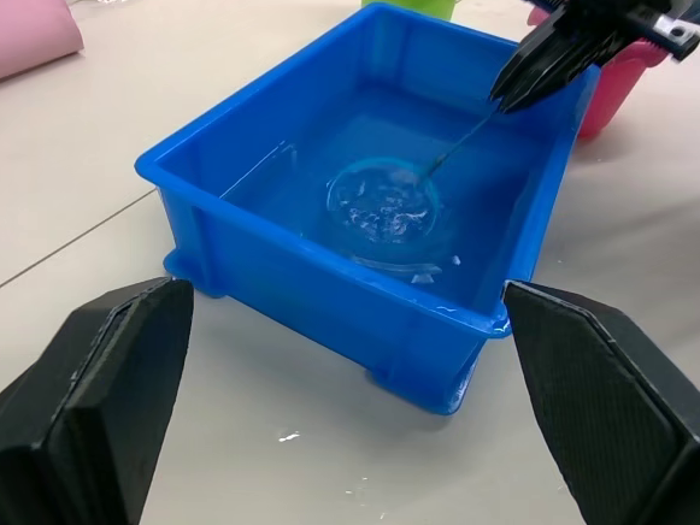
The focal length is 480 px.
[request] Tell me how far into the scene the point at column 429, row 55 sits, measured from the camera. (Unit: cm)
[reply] 39.1 centimeters
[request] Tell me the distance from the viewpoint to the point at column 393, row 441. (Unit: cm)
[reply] 22.5 centimeters
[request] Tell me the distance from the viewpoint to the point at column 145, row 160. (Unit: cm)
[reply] 22.4 centimeters
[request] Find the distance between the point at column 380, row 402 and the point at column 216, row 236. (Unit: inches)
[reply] 4.6 inches
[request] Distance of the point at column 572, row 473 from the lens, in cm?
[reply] 7.4 centimeters
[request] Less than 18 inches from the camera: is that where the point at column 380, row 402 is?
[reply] Yes
